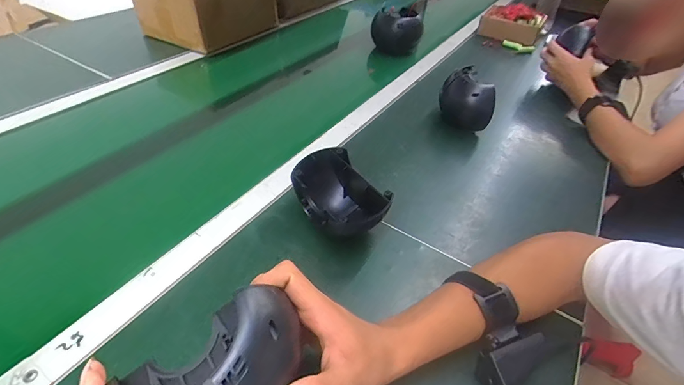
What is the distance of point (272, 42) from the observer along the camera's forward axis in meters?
1.010

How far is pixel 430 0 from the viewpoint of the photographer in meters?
1.873

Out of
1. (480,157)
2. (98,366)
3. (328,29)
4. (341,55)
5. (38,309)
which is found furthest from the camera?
(328,29)

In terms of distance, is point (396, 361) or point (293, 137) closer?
point (396, 361)

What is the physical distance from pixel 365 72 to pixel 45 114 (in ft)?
2.354

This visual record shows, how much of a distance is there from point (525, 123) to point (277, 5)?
704 millimetres

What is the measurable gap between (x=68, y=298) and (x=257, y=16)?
2.607ft

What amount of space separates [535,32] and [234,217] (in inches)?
37.85

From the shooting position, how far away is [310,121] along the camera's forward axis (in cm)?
107.3

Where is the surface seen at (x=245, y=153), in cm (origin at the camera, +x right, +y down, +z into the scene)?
(-28.1, -11.2, 104.6)

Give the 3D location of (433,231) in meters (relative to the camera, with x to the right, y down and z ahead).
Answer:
(0.123, 0.052, 0.485)

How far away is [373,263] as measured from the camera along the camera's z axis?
441 millimetres

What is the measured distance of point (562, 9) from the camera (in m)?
1.095

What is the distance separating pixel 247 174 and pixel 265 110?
194 millimetres

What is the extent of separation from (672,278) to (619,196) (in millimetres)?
619

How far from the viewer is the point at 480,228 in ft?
1.621

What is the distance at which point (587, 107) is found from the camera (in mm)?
669

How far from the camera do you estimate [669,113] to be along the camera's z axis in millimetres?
717

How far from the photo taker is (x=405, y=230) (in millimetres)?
481

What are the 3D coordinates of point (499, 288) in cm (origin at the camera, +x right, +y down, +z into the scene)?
(15.1, 9.2, 34.5)

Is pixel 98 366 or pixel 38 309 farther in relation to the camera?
pixel 38 309

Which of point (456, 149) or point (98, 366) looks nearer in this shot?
point (98, 366)

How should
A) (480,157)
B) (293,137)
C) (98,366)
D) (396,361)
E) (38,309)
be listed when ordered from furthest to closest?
1. (293,137)
2. (38,309)
3. (480,157)
4. (396,361)
5. (98,366)
